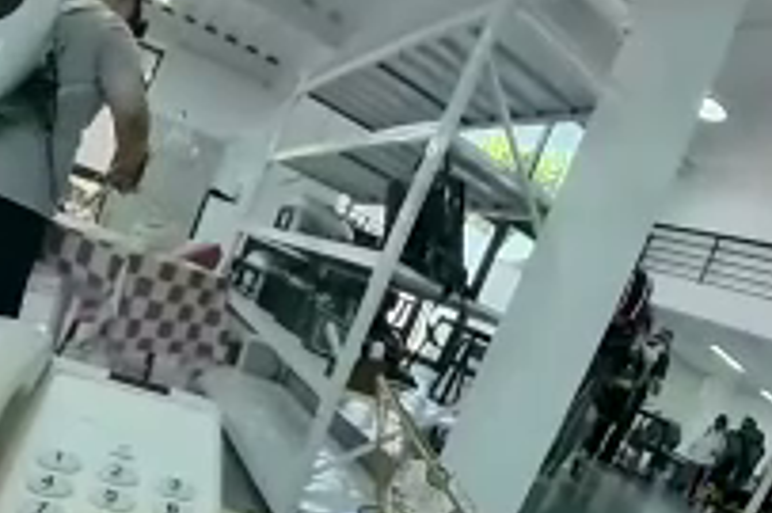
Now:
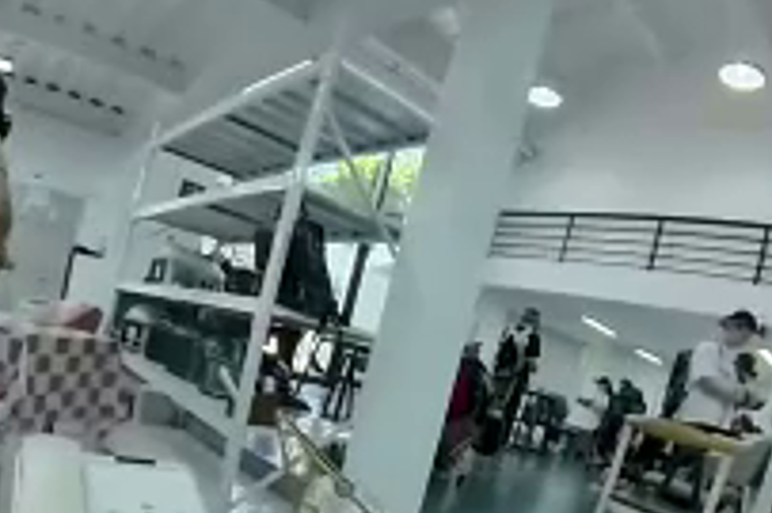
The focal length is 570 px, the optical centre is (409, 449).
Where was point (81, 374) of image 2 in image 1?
[183, 306]
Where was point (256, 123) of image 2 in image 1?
[409, 76]
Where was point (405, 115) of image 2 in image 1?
[571, 81]
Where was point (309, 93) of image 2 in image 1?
[469, 42]
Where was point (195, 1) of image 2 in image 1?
out of view
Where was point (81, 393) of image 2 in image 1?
[180, 326]
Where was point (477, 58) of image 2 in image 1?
[659, 35]
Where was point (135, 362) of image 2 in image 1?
[244, 307]
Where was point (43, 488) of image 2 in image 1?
out of view
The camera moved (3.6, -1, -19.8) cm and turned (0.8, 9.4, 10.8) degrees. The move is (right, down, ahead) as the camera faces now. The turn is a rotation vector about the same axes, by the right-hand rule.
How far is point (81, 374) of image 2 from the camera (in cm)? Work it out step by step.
In image 1: (183, 306)
Lens distortion: too large to triangulate
Depth ~ 190.3 cm
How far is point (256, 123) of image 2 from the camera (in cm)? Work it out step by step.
In image 1: (409, 76)
Lens distortion: too large to triangulate
Depth ~ 226.6 cm
